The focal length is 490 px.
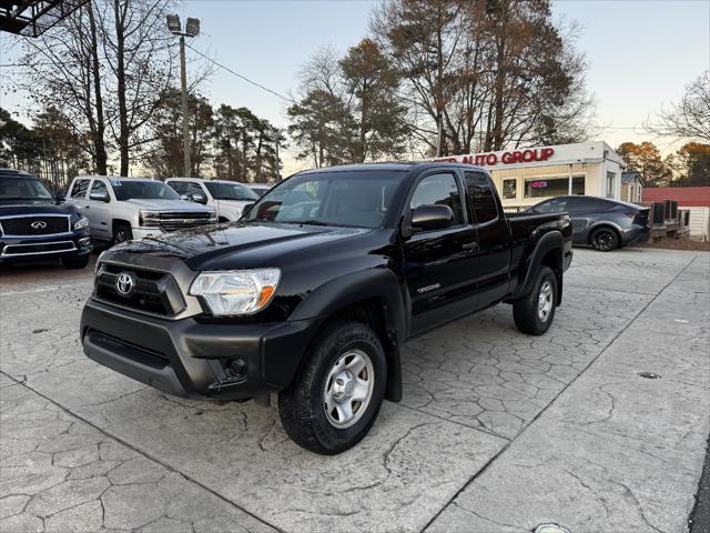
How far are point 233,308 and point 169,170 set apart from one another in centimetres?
2664

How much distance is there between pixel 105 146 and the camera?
18.5m

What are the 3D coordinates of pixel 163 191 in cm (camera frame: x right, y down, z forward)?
(-437, -171, 1115)

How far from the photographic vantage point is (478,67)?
1123 inches

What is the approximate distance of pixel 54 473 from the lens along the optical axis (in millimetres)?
2697

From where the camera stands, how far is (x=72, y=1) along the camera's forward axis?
13352 millimetres

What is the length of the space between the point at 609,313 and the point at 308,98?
35.5 m

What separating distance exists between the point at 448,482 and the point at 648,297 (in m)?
6.32

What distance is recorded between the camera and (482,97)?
2945 centimetres

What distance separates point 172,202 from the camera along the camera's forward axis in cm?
1045

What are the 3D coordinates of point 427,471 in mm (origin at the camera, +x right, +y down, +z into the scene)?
(404, 1137, 2713)

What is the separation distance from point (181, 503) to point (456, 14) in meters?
31.9

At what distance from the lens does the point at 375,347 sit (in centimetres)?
298

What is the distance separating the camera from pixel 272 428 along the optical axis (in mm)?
3227

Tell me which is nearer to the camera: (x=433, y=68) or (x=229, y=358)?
(x=229, y=358)

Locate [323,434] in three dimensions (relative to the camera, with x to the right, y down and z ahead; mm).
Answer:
(-176, 937, 2725)

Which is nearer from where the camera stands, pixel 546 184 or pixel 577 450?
pixel 577 450

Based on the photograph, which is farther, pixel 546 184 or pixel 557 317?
pixel 546 184

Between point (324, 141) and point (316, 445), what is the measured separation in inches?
1458

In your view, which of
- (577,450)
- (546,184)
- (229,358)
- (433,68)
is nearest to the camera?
(229,358)

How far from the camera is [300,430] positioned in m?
2.67

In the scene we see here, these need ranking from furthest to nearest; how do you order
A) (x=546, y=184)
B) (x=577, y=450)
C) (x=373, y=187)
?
1. (x=546, y=184)
2. (x=373, y=187)
3. (x=577, y=450)

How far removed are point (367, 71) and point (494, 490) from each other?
3524 cm
